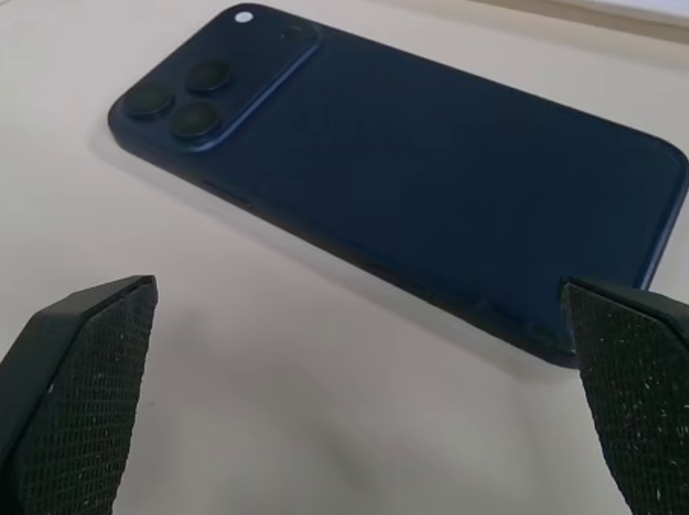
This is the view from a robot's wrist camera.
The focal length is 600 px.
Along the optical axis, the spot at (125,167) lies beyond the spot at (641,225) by 3.3 centimetres.
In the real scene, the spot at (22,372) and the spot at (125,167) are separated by 13.0 centimetres, point to point.
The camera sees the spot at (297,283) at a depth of 15.3 centimetres.
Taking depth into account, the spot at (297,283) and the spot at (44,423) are 9.5 centimetres apart.
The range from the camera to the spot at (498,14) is 21.7 centimetres.
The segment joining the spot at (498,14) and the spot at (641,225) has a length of 10.6 centimetres.
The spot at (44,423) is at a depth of 6.1 centimetres.
